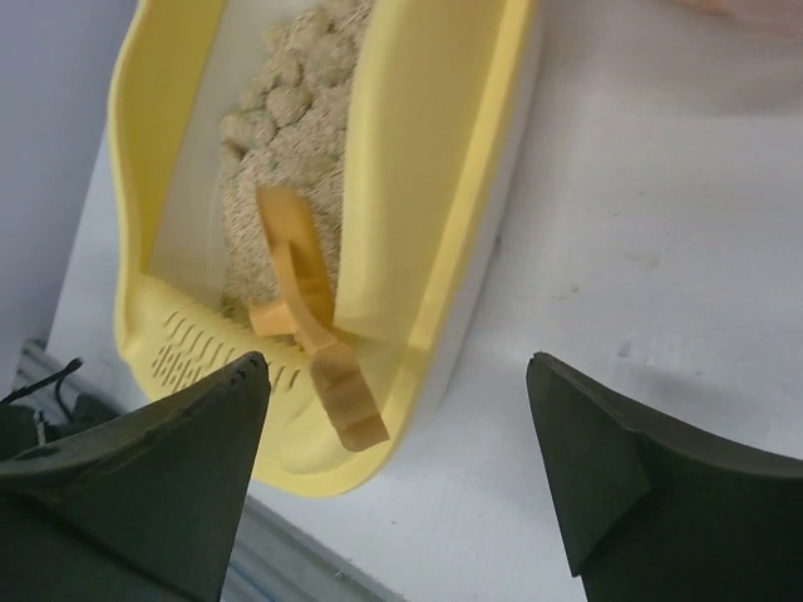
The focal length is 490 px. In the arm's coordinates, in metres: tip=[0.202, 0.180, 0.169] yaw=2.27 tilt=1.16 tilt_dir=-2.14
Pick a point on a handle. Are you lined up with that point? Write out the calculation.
Handle: at (351, 401)
Spot straight below the gripper: (551, 377)
Error right in the image ≈ -0.027 m
Error up in the image ≈ -0.012 m
Image right, in the arm's axes = (cos(yaw), sin(yaw)) = (cos(2.27), sin(2.27)) = (-0.644, 0.765)
Image up, in the arm's axes = (-sin(yaw), cos(yaw)) = (-0.765, -0.644)
Move = error right · image right + error up · image up = -0.027 · (-0.644, 0.765) + (-0.012) · (-0.765, -0.644) = (0.027, -0.013) m
Goal = tip + move = (0.202, 0.180) + (0.027, -0.013) = (0.229, 0.167) m
Length of the move = √(0.027² + (-0.013)²) = 0.030 m
Lined up (within 0.02 m)? 0.030 ≥ 0.02, so no
